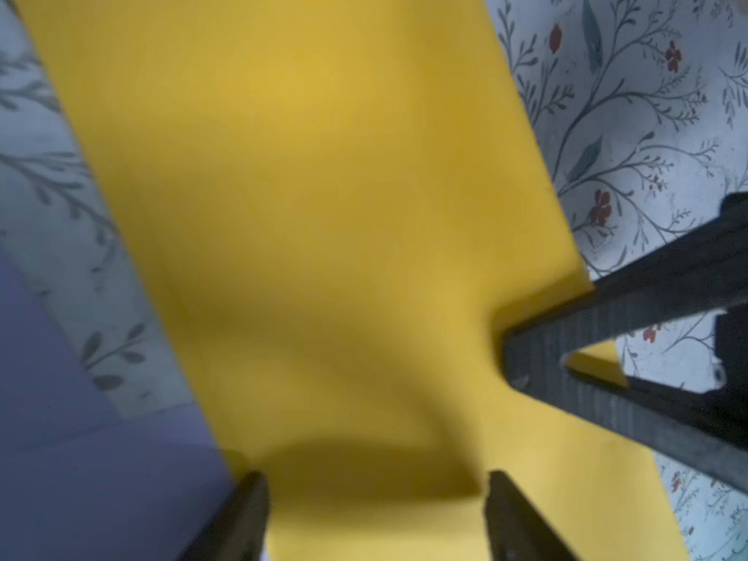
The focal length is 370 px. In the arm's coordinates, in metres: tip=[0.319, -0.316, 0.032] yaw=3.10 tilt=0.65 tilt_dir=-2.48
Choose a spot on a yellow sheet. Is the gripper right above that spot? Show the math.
Yellow sheet: at (295, 112)
Going straight down, the gripper lands at: (365, 479)
Gap right in the picture ≈ -0.017 m
Gap up in the picture ≈ 0.088 m
Picture right, in the arm's axes = (cos(yaw), sin(yaw)) = (cos(3.10), sin(3.10)) = (-0.999, 0.042)
Picture up, in the arm's axes = (-sin(yaw), cos(yaw)) = (-0.042, -0.999)
Move = gap right × picture right + gap up × picture up = -0.017 × (-0.999, 0.042) + 0.088 × (-0.042, -0.999) = (0.013, -0.089) m
Goal = tip + move = (0.319, -0.316) + (0.013, -0.089) = (0.332, -0.405) m
Distance to move = √(0.013² + (-0.089)²) = 0.090 m
Lined up (within 0.02 m)? 0.090 ≥ 0.02, so no
